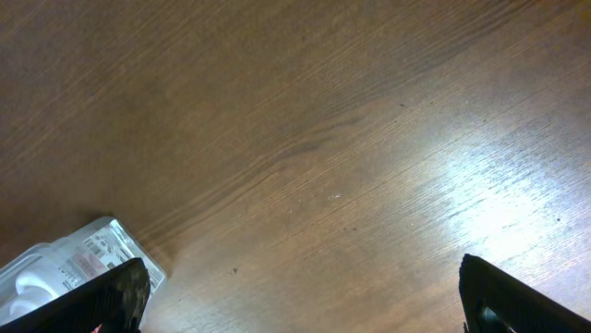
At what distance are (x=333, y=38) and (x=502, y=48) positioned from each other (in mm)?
169

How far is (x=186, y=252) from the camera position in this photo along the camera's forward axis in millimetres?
364

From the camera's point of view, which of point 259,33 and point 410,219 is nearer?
point 259,33

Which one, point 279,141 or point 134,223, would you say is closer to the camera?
point 279,141

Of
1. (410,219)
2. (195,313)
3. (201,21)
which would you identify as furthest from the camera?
(195,313)

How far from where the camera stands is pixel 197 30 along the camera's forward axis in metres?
0.303

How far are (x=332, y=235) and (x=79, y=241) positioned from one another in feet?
0.870

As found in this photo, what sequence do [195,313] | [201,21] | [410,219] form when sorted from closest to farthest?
[201,21] → [410,219] → [195,313]

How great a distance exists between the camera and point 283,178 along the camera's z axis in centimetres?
33.6

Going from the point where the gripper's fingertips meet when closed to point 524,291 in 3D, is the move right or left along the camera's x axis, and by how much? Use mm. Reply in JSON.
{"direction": "right", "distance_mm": 54}

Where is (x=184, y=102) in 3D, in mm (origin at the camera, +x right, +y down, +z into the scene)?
(-116, -68, 320)

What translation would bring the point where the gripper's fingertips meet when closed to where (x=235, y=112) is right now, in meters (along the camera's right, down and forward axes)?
(-0.061, -0.091, 0.226)

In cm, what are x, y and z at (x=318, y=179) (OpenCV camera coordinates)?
(2.8, 1.6, 33.5)

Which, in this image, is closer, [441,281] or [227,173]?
[227,173]

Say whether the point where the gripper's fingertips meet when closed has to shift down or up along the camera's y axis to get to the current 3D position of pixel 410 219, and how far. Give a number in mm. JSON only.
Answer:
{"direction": "down", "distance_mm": 27}

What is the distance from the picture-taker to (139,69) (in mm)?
314

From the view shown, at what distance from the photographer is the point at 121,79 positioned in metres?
0.317

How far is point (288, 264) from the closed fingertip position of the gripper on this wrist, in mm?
280

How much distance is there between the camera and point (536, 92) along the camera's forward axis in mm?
304

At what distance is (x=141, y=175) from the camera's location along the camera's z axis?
34.2cm

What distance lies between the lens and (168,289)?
37.7 centimetres

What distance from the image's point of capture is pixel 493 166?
1.065ft

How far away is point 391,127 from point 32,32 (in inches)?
15.28

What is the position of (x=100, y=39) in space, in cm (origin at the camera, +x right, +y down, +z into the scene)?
(-20.0, -13.1, 30.8)

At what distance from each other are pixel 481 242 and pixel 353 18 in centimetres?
28.9

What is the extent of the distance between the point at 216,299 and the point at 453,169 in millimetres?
323

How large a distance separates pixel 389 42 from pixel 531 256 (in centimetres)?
29.9
